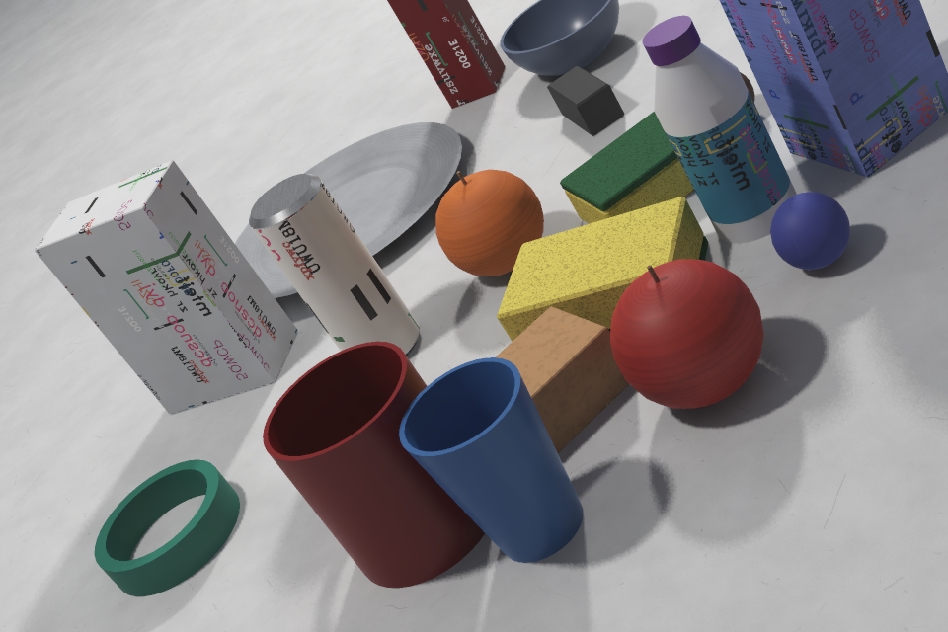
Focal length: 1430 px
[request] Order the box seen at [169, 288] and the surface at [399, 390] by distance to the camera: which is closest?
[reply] the surface at [399, 390]
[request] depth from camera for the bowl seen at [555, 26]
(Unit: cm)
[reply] approx. 120.5 cm
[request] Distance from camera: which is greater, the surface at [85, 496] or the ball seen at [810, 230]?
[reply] the surface at [85, 496]
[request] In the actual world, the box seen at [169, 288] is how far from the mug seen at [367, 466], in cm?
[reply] approx. 31.2 cm
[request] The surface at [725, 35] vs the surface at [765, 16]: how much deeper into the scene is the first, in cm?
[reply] approx. 26.4 cm
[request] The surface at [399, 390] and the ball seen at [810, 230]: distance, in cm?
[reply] approx. 23.8 cm
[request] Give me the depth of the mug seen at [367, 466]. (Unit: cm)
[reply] approx. 71.4 cm
